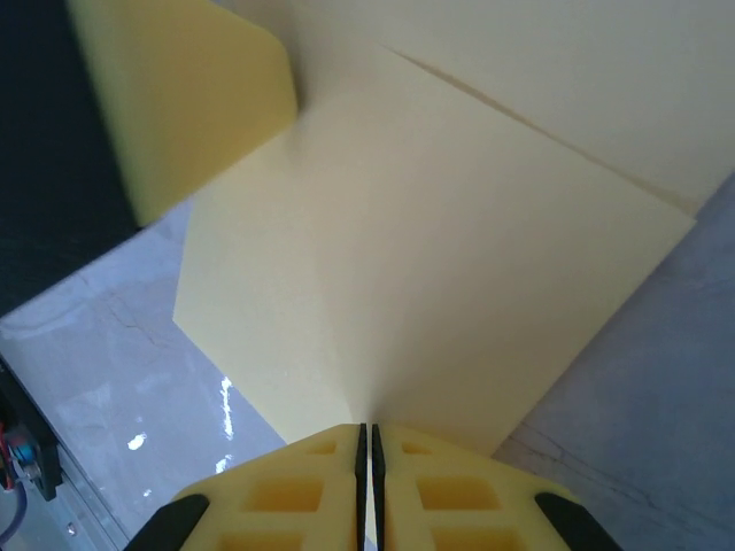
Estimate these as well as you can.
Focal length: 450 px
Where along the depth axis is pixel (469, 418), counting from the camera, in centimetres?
8.4 centimetres.
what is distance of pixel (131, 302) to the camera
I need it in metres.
0.163 metres.
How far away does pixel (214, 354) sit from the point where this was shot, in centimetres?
13.5 centimetres.
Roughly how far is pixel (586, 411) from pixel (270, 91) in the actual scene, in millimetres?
74 millimetres.
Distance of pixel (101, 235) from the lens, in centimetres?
6.0 centimetres.
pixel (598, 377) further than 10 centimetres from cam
No.
